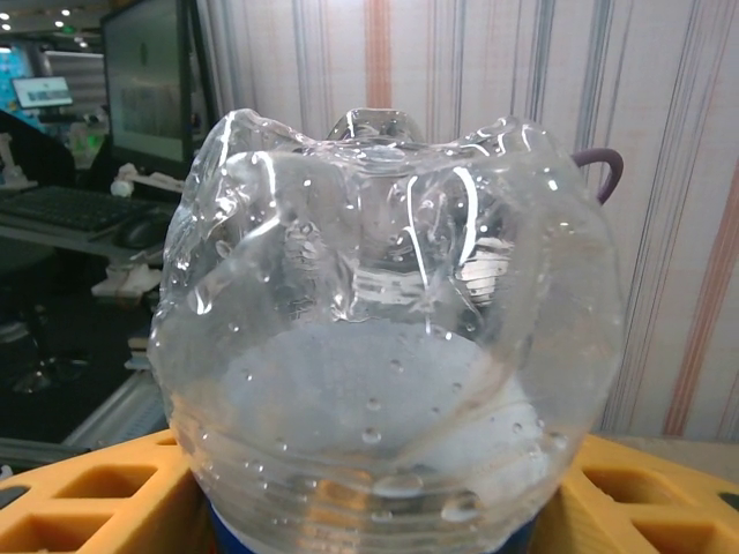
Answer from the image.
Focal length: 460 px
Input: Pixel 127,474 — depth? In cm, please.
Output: Approximately 7.2 cm
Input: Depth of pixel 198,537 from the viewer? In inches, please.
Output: Approximately 2.9 in
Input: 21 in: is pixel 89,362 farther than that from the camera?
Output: Yes
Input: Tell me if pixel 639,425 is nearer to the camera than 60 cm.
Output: No
